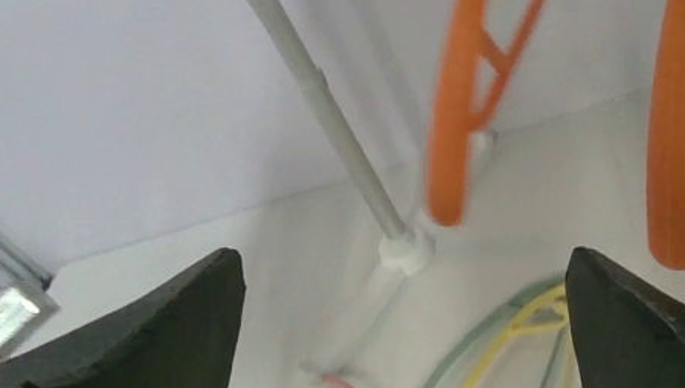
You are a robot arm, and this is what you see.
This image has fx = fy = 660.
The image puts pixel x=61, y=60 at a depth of 32.9 in.
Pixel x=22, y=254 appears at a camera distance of 43.6 in.
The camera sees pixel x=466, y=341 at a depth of 24.7 in.
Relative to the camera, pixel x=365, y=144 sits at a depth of 34.1 in.
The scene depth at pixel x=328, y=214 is 34.3 in.
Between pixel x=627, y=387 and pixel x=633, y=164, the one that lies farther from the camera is pixel x=633, y=164.
